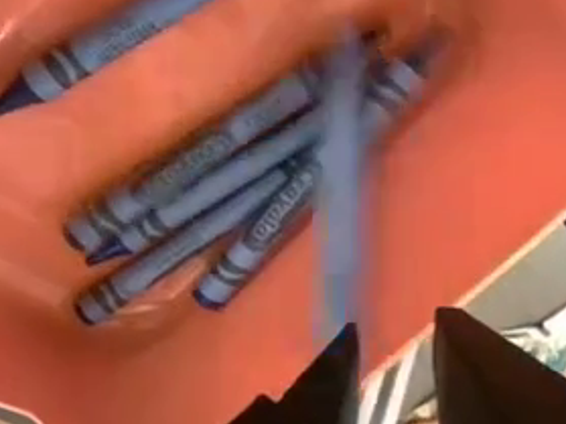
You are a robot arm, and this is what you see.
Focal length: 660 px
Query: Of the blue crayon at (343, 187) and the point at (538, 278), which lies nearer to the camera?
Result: the blue crayon at (343, 187)
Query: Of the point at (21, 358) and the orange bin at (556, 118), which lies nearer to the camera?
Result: the orange bin at (556, 118)
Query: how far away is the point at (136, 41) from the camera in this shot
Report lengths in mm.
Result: 140 mm
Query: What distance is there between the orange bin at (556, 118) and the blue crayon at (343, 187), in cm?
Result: 5.3 cm
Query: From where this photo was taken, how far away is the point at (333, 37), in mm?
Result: 158 mm
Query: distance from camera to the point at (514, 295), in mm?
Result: 1663 mm
